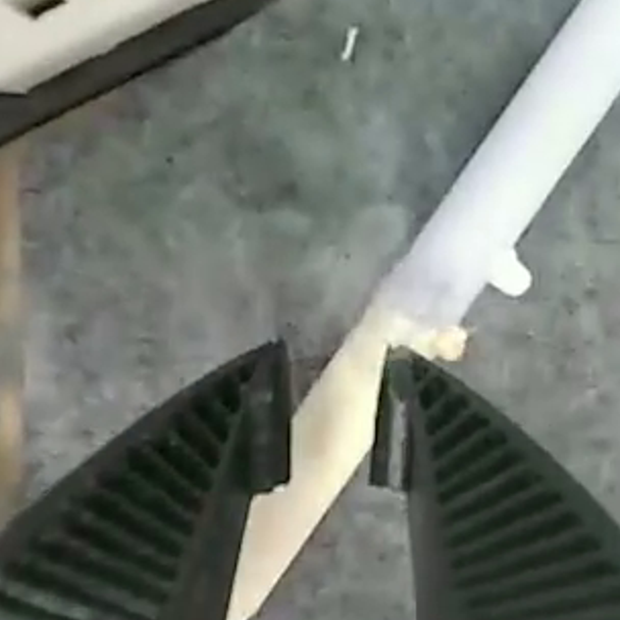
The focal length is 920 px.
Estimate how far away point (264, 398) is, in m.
0.12
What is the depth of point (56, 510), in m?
0.10
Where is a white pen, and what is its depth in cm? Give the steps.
Pixel: (578, 88)
Edge pixels: (430, 219), (527, 287)
Apparent span = √((527 − 430)² + (287 − 219)²) = 118 px
True span ≈ 1.8 cm
Distance from the camera = focal length × true span ÷ apparent span = 920 × 1.8 ÷ 118 = 14.0 cm
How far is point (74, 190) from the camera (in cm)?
13.3
